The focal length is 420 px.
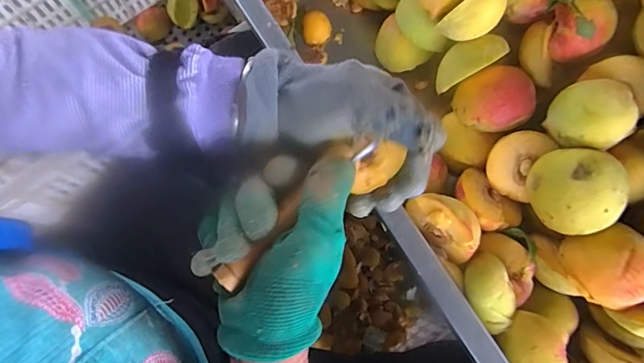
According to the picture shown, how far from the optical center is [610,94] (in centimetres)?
32.8

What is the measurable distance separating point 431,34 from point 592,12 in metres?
0.12

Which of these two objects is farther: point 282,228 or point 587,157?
point 587,157

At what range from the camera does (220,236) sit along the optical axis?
9.90 inches

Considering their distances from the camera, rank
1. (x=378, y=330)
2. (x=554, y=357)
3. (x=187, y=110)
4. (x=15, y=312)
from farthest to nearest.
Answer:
(x=378, y=330) > (x=554, y=357) > (x=187, y=110) > (x=15, y=312)

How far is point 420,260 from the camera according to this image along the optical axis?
13.73 inches

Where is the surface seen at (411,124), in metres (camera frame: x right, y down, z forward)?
(0.053, -0.034, 0.254)

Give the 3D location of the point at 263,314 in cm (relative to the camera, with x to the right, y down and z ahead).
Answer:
(-3.3, 7.4, 23.7)

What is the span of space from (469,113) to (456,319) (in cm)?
17.7

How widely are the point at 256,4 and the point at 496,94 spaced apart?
236 millimetres

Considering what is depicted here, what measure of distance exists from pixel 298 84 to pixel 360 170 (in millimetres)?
71

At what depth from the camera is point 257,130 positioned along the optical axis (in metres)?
0.27

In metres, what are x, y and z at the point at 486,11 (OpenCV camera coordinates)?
(0.129, -0.134, 0.334)

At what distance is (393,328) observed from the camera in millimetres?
622

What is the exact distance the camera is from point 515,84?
363mm

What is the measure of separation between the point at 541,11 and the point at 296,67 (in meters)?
0.24

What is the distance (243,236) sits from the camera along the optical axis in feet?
0.80

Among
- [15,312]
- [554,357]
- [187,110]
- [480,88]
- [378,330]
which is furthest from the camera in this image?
[378,330]

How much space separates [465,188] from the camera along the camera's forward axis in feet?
1.24

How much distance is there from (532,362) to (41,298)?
34.0 centimetres

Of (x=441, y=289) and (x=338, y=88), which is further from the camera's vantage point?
(x=441, y=289)

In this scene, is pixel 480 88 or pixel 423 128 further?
pixel 480 88

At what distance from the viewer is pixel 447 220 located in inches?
13.93
